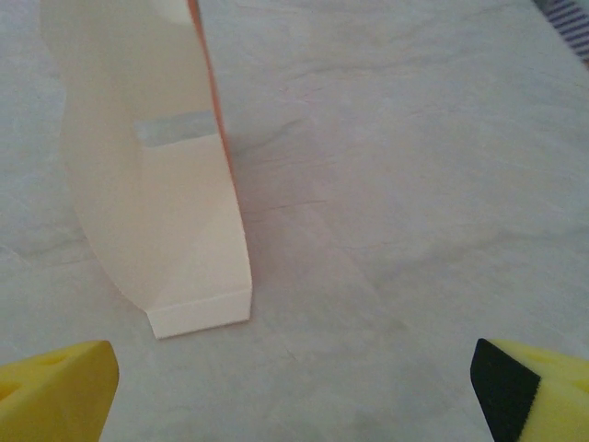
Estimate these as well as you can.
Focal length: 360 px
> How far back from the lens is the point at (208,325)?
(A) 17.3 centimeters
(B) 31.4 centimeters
(A)
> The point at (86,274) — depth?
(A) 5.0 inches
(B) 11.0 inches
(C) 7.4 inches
(C)
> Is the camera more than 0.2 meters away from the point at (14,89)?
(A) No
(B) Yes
(B)
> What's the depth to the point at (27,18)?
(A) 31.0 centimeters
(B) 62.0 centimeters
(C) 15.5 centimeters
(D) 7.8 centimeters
(A)
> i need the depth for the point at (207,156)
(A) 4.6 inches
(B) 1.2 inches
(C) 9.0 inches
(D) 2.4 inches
(C)
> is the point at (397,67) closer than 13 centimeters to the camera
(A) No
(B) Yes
(A)
